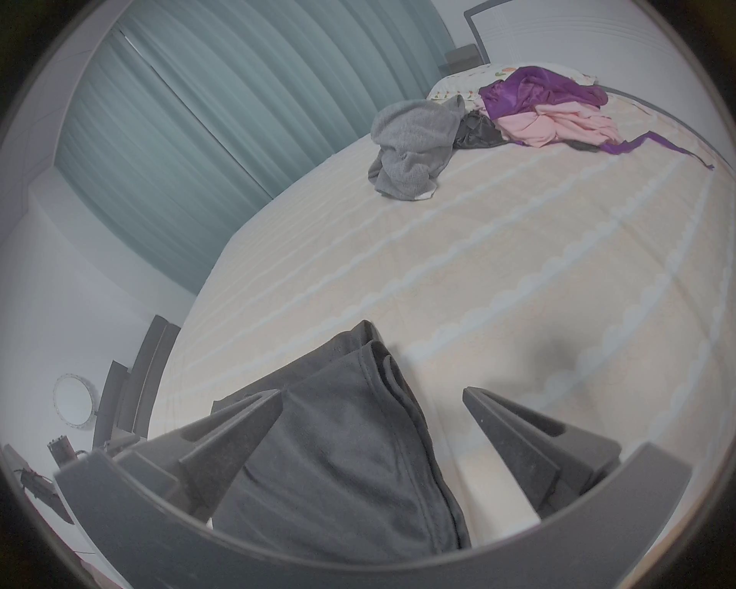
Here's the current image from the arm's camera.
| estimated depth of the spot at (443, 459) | 10.5 cm |
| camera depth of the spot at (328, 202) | 47.4 cm |
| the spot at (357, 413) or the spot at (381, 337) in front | The spot at (357, 413) |
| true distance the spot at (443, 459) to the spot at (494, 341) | 9.2 cm |
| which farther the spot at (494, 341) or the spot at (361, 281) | The spot at (361, 281) |
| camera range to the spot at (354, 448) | 12.5 cm |
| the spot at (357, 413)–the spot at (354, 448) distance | 2.7 cm |
